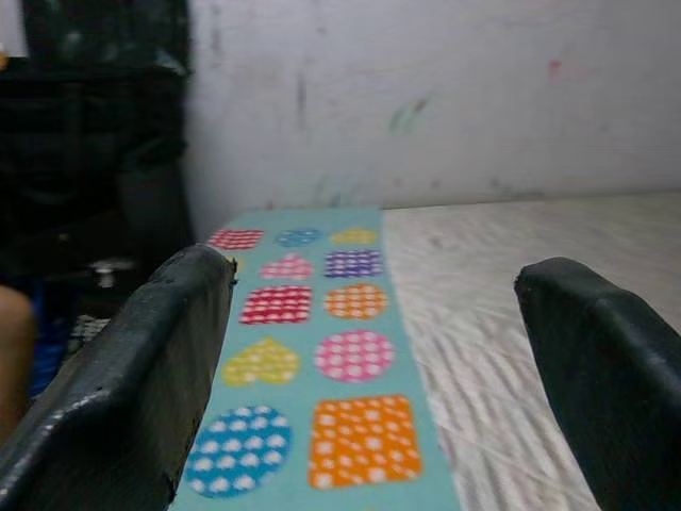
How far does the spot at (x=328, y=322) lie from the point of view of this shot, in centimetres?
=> The depth of the spot at (x=328, y=322) is 77.6cm.
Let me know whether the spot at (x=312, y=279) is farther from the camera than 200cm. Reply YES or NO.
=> NO
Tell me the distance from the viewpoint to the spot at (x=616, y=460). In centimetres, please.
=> The distance between the lens and the spot at (x=616, y=460) is 7.0cm.
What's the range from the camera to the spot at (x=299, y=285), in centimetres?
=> The camera sees the spot at (x=299, y=285) at a depth of 90.1cm.
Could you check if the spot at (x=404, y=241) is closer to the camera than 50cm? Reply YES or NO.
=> NO
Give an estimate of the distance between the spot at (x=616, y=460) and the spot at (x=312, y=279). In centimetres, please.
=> The direct distance between the spot at (x=616, y=460) and the spot at (x=312, y=279) works out to 85.9cm.
